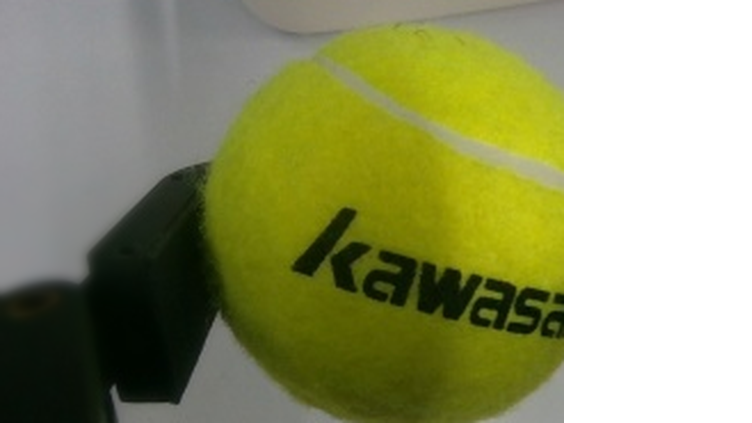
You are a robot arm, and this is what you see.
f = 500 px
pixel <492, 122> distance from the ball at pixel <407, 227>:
0.8 inches
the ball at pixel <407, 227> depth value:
2.5 inches
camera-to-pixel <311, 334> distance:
2.8 inches
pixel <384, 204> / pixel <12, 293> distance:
2.2 inches
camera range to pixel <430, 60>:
2.8 inches
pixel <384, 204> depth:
2.5 inches
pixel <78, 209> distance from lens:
10.1 inches
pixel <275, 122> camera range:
2.9 inches
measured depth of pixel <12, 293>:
3.1 inches
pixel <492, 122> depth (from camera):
2.6 inches
